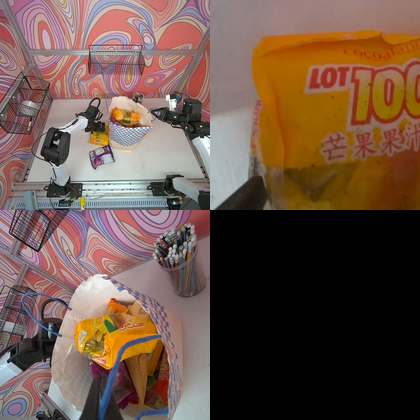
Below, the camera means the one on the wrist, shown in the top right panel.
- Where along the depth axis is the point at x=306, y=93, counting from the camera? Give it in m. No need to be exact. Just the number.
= 0.09
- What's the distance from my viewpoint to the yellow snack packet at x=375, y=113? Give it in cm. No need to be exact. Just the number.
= 9
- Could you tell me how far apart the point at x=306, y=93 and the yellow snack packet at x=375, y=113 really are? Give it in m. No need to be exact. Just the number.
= 0.03
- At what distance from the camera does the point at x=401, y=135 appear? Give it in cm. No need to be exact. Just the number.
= 9
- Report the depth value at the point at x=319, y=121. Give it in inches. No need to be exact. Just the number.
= 4
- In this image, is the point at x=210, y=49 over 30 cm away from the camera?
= no
